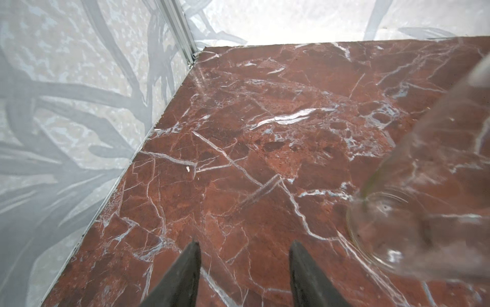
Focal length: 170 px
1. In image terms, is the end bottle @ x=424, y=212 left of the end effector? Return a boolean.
False
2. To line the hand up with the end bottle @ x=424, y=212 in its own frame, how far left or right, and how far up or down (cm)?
Right: 17.2 cm, then down: 3.3 cm
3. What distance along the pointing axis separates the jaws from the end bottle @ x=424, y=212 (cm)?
5.9 cm
